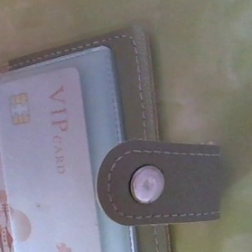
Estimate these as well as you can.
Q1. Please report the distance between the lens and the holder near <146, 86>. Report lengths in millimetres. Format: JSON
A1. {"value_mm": 120}

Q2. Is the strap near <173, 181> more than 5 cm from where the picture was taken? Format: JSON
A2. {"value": true}

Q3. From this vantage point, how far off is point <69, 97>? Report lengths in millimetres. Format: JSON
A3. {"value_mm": 125}

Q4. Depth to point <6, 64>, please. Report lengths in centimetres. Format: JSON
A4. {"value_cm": 14.4}

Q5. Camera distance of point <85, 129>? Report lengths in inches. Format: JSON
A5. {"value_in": 4.8}

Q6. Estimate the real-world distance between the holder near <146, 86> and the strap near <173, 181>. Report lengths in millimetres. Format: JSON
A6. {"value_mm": 36}

